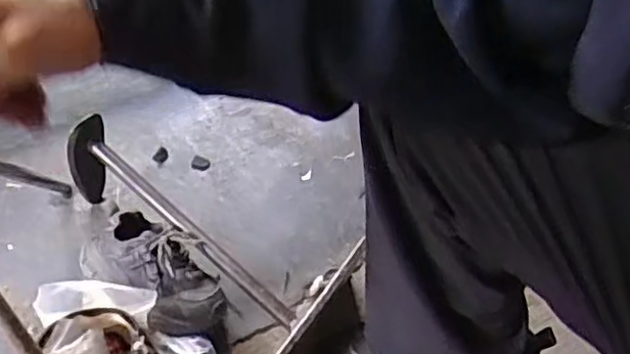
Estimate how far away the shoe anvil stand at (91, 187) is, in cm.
86.6
